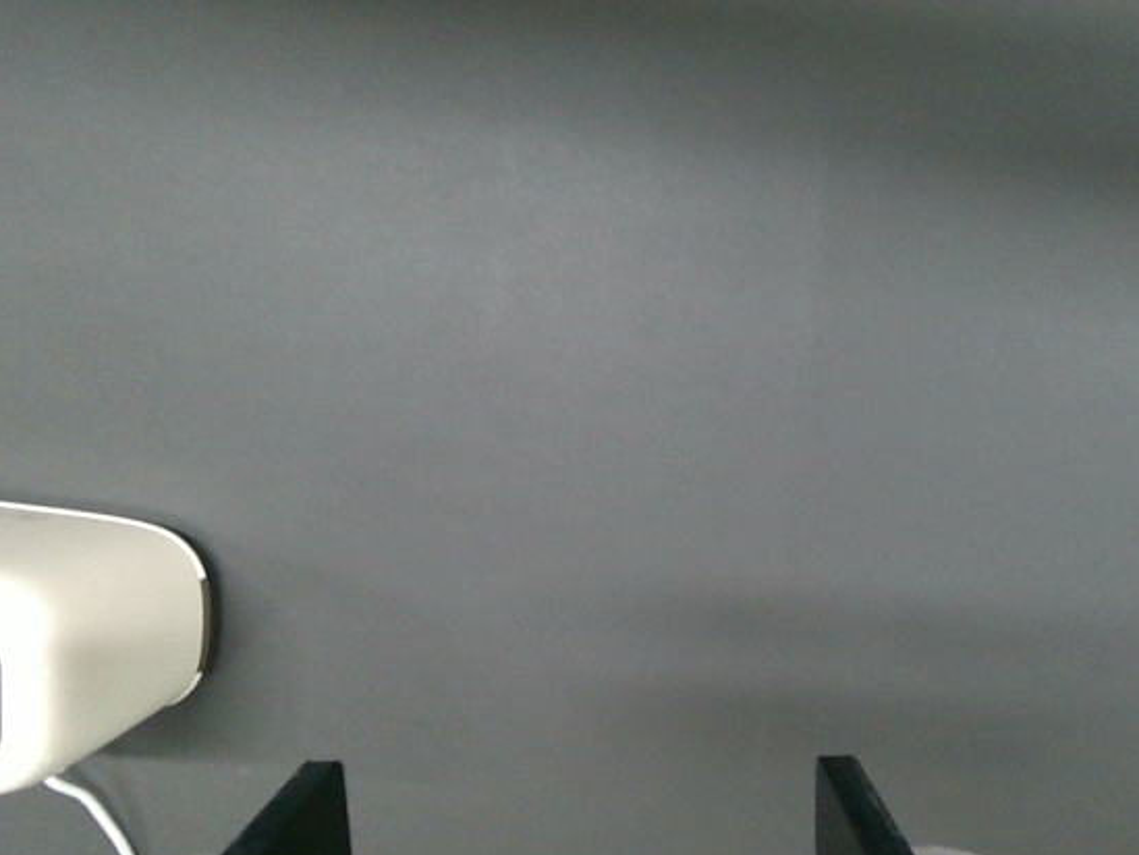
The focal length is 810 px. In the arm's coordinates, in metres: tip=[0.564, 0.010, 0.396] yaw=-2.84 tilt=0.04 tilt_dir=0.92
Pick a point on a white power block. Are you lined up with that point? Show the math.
White power block: at (86, 607)
Going straight down, the gripper lands at: (641, 531)
Error right in the image ≈ -0.310 m
Error up in the image ≈ -0.019 m
Image right, in the arm's axes = (cos(yaw), sin(yaw)) = (cos(-2.84), sin(-2.84)) = (-0.955, -0.297)
Image up, in the arm's axes = (-sin(yaw), cos(yaw)) = (0.297, -0.955)
Move = error right · image right + error up · image up = -0.310 · (-0.955, -0.297) + (-0.019) · (0.297, -0.955) = (0.290, 0.110) m
New position = tip + move = (0.564, 0.010) + (0.290, 0.110) = (0.854, 0.120) m
Distance to move = √(0.290² + 0.110²) = 0.310 m
Lined up (within 0.02 m)? 0.310 ≥ 0.02, so no
